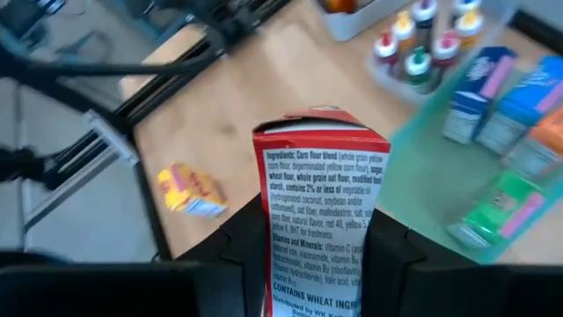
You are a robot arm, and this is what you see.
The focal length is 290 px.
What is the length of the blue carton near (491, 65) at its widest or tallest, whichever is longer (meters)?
0.134 metres.
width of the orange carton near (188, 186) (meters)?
0.077 metres.
